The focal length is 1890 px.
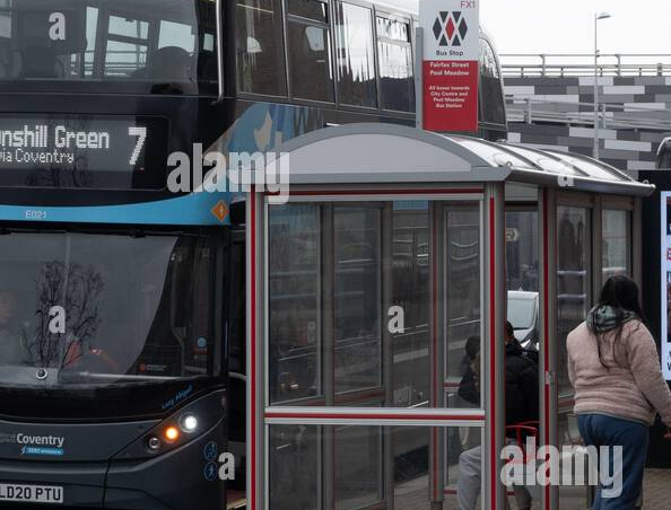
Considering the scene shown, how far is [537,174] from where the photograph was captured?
10.9 m

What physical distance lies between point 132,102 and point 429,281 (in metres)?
2.60

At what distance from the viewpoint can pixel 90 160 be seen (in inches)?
500

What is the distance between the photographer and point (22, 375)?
42.1ft

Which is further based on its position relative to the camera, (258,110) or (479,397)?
(258,110)

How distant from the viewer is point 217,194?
41.9 ft

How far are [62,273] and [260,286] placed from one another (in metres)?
2.40

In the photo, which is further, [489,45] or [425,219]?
[489,45]

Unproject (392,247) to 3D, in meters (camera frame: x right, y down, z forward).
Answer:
(0.34, -0.04, 11.51)

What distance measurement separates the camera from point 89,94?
12763mm

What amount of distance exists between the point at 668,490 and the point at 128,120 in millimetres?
5552

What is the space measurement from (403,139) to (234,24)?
3033mm

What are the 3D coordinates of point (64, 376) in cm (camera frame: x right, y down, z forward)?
(-183, 82, 1279)

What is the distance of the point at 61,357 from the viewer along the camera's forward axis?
42.0 ft

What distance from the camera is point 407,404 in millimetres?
11299

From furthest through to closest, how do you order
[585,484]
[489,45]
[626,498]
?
[489,45], [585,484], [626,498]

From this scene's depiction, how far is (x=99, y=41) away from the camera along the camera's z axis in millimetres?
12870

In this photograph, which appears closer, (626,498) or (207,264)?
(626,498)

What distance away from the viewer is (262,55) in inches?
537

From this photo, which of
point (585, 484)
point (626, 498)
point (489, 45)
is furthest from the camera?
point (489, 45)

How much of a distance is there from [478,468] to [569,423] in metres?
1.72

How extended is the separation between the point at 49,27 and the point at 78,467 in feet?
9.94

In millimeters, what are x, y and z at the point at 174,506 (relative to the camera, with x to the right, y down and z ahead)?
(-1074, 1678, 12635)
